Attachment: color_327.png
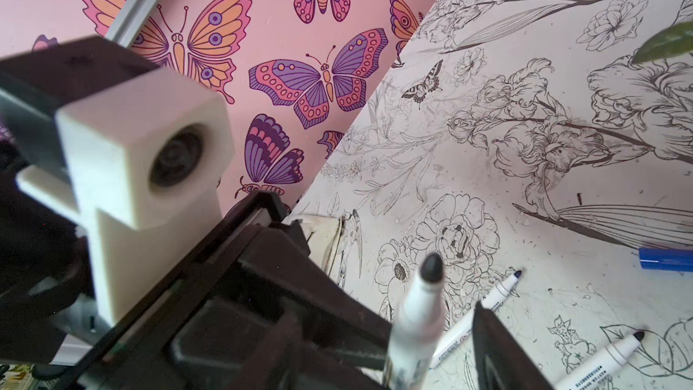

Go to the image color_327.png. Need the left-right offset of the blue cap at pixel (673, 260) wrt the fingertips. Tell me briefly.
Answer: 19.6 centimeters right to line up with the blue cap at pixel (673, 260).
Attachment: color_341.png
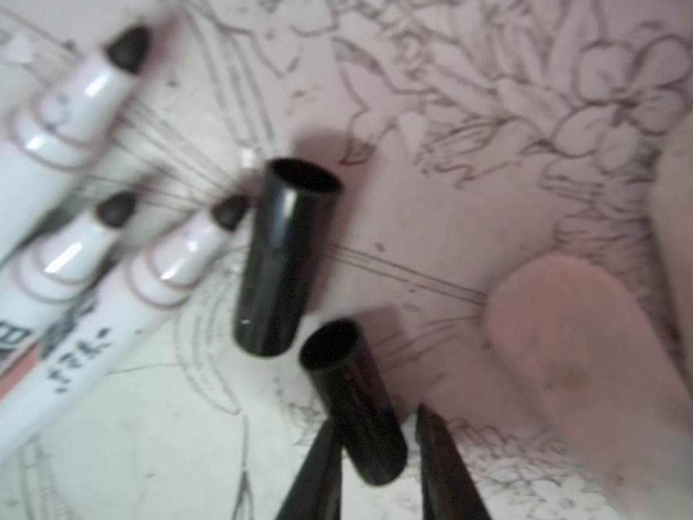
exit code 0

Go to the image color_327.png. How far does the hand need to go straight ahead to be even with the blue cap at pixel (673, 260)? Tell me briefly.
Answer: The blue cap at pixel (673, 260) is 9.0 centimeters ahead.
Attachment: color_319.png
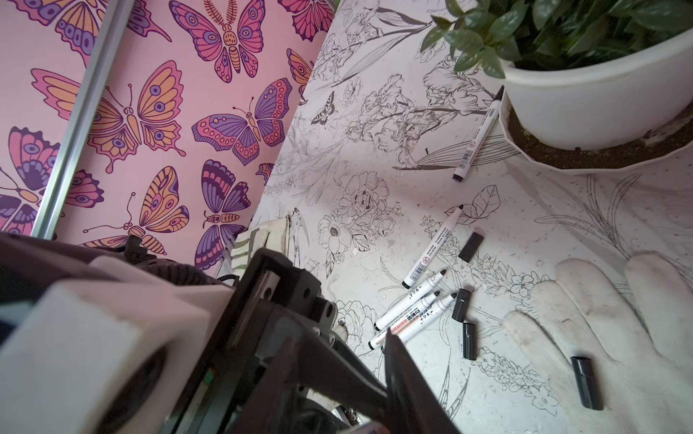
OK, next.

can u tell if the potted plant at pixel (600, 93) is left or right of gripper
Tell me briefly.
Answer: It's right for the potted plant at pixel (600, 93).
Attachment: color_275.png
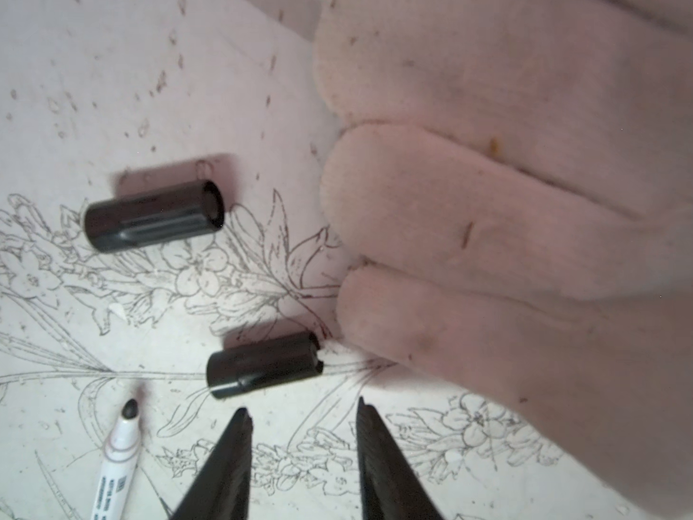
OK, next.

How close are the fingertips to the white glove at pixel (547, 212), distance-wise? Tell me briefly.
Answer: 8.2 centimeters in a straight line.
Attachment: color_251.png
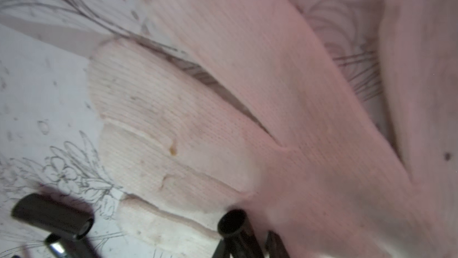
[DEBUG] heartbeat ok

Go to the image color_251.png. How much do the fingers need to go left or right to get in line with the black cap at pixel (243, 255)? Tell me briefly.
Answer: It's 0.1 centimeters left.
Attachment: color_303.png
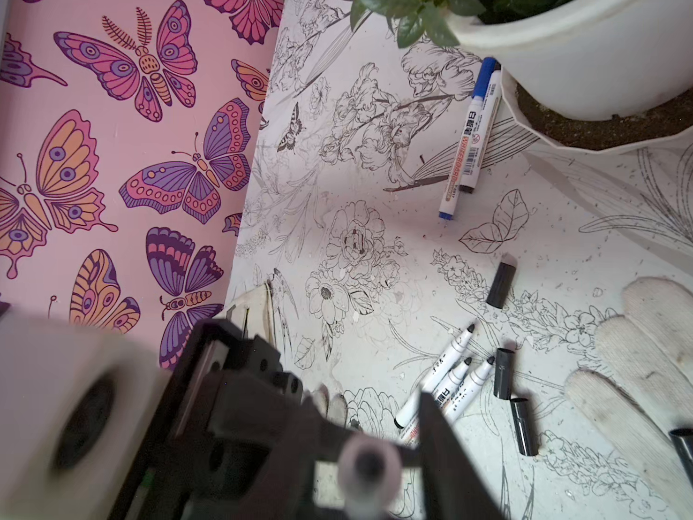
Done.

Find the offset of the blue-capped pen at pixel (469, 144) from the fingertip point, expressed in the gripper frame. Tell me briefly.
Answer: The fingertips need to go 10.0 centimeters right, 2.4 centimeters up and 23.4 centimeters forward.
